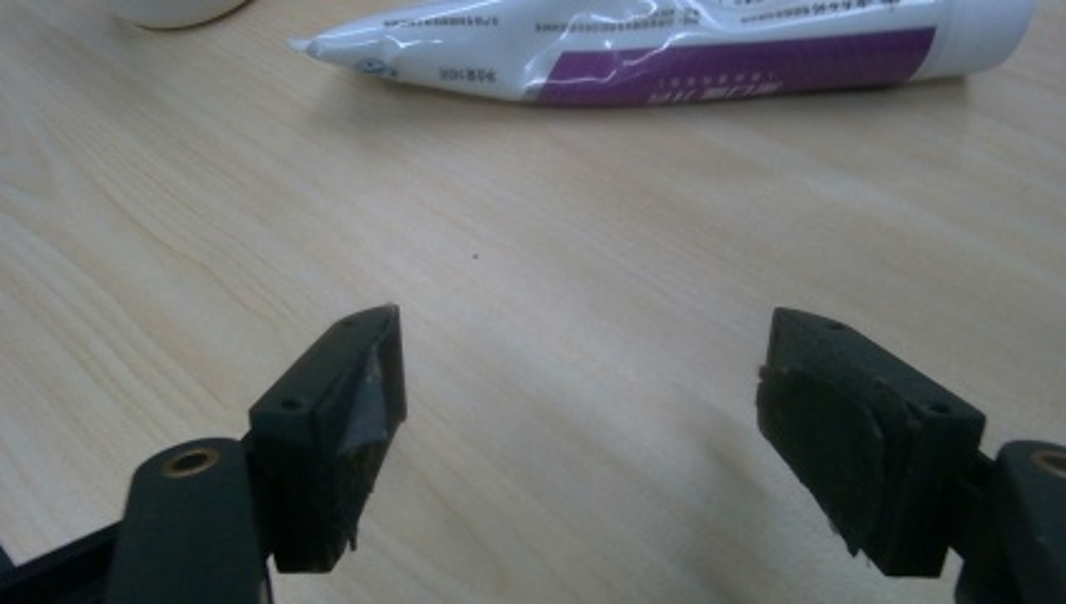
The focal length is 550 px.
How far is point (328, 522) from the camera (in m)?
0.07
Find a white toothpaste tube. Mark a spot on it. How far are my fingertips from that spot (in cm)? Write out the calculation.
Where the fingertips would meet: pixel (575, 333), depth ≈ 11.2 cm
White toothpaste tube: pixel (534, 51), depth ≈ 16.0 cm
Ahead = object depth - fingertip depth = 16.0 - 11.2 = 4.8 cm
Right of the fingertips ≈ -0.8 cm
Down from the fingertips ≈ -8.0 cm
Distance = √(ahead² + right² + down²) = √(4.8² + (-0.8)² + (-8.0)²) = 9.4 cm
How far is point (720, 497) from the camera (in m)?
0.12
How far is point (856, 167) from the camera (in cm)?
15.2
